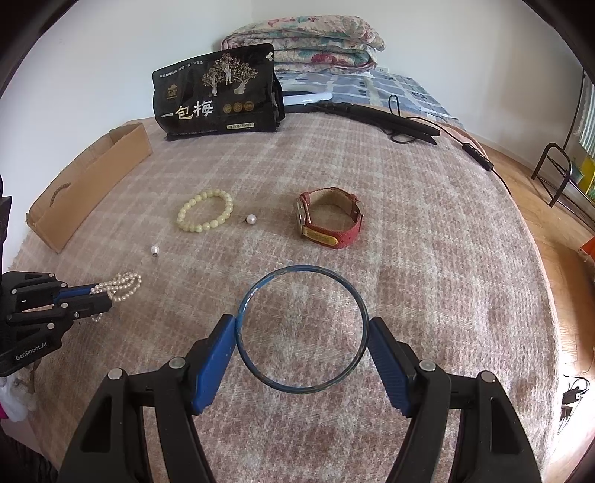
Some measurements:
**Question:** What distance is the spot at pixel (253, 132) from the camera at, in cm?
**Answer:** 32.0 cm

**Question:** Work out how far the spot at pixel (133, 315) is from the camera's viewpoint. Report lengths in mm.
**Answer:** 146 mm

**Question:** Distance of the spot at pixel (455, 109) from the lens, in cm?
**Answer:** 102.0 cm

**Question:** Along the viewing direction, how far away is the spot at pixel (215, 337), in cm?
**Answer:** 9.2 cm

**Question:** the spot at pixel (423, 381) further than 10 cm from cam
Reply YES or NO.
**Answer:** NO

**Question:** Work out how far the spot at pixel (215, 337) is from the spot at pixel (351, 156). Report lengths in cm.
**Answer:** 25.8 cm

